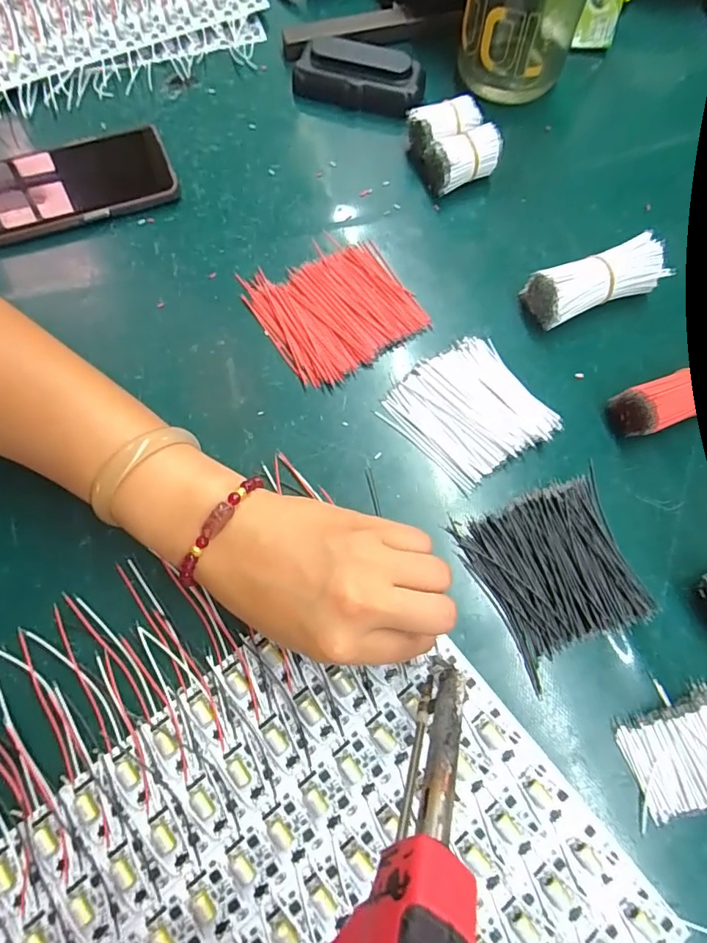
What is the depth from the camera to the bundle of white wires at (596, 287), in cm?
34.7
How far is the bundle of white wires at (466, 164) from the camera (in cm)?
38.3
